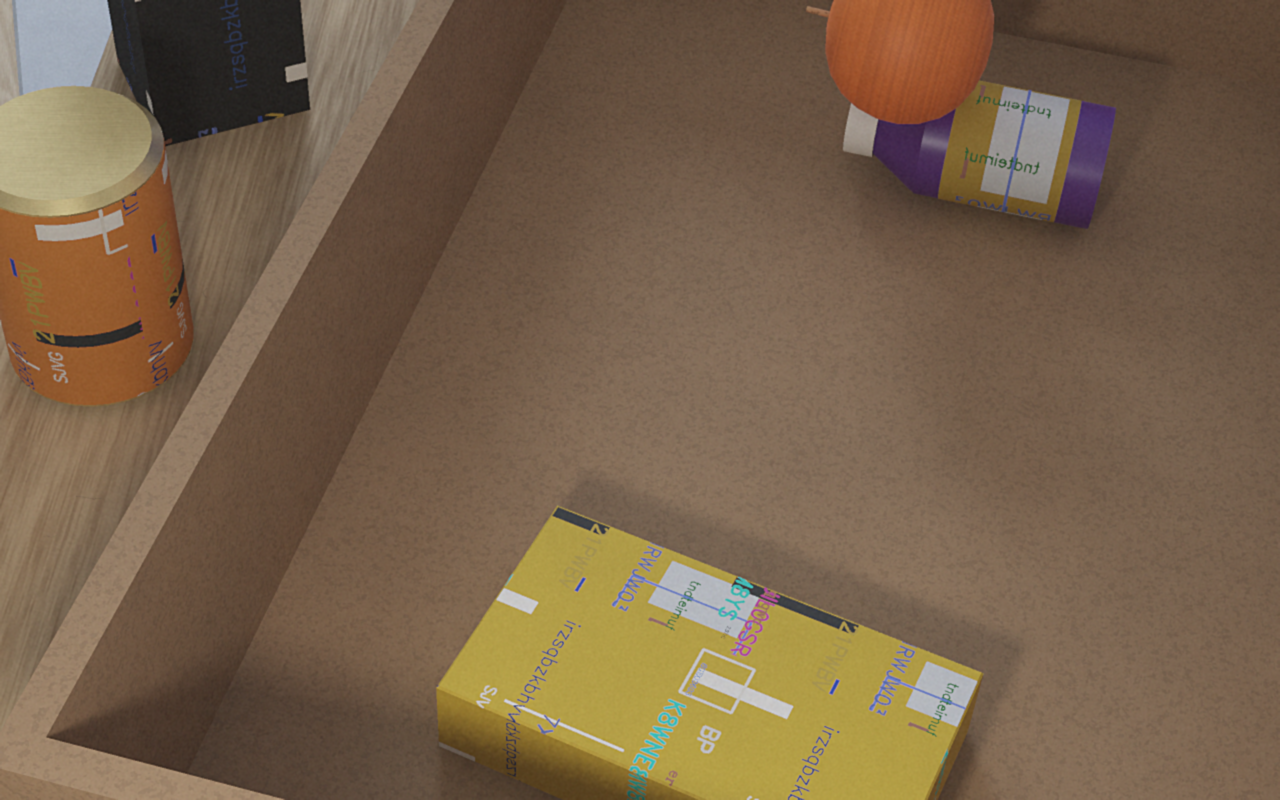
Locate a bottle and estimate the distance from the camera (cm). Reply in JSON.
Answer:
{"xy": [998, 152], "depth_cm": 91.5}

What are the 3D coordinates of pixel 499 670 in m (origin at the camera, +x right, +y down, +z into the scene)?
(-0.048, 0.092, 0.727)

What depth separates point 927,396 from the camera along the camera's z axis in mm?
874

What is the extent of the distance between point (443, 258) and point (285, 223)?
74 mm

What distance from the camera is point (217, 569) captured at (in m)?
0.72

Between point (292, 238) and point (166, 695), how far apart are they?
16.6cm

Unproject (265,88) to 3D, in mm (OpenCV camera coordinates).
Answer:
(-170, -141, 965)

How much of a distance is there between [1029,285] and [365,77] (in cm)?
32.5

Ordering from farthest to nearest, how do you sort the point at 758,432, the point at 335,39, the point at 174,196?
the point at 335,39 → the point at 174,196 → the point at 758,432

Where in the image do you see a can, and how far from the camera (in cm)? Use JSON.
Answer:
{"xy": [89, 248], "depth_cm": 78.9}

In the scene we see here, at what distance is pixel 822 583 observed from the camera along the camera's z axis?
2.640 ft

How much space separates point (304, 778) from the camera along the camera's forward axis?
29.00 inches

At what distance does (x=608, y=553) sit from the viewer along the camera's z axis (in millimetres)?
763

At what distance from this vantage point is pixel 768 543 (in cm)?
81.7

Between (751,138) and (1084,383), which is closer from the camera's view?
(1084,383)

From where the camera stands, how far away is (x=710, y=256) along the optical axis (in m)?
0.93

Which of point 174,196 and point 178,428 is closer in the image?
point 178,428

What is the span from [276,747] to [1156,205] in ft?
1.54

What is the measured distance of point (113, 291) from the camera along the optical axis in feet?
2.65
